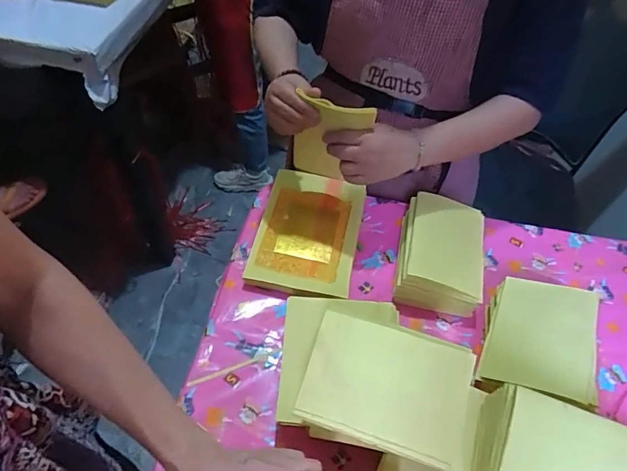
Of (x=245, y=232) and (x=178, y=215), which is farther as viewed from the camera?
(x=178, y=215)

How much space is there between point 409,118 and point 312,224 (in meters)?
0.24

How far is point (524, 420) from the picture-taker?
43.8 centimetres

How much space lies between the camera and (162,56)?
1.75m

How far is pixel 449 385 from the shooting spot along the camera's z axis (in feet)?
1.44

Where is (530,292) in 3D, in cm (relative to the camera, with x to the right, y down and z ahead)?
(29.9, 7.8, 60.6)

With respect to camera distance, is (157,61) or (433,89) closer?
(433,89)

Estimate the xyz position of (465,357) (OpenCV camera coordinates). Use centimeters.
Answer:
(15.3, 12.3, 44.2)

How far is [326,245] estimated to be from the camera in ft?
2.32

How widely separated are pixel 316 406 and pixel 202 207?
1345 millimetres

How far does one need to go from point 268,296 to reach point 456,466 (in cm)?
33.9

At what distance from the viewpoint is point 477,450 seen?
1.532ft

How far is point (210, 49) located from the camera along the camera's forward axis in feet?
5.39

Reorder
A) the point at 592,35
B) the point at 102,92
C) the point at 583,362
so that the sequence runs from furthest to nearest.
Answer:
the point at 592,35 > the point at 102,92 > the point at 583,362

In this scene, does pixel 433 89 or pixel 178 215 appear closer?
pixel 433 89

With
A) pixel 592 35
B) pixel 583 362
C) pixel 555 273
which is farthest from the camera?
pixel 592 35

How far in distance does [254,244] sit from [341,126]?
23.7cm

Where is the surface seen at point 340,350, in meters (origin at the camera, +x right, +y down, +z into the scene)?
(0.029, 0.121, 0.462)

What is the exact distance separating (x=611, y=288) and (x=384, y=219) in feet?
1.25

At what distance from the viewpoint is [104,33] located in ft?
4.13

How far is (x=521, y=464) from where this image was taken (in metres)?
0.42

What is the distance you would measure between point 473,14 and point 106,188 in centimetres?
101.0

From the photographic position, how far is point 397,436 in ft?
1.44
